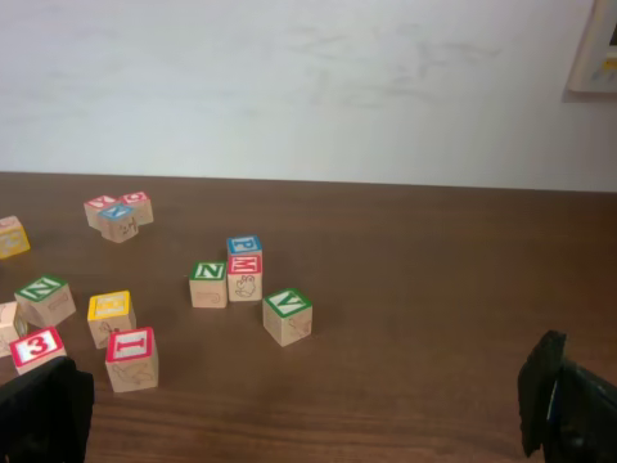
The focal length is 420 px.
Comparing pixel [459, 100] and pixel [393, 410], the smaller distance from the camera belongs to pixel [393, 410].
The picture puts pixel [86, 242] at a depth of 45.5 cm.
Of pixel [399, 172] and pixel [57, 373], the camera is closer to pixel [57, 373].
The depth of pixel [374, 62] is 54.5 cm.
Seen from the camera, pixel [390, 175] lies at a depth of 62.1 cm.
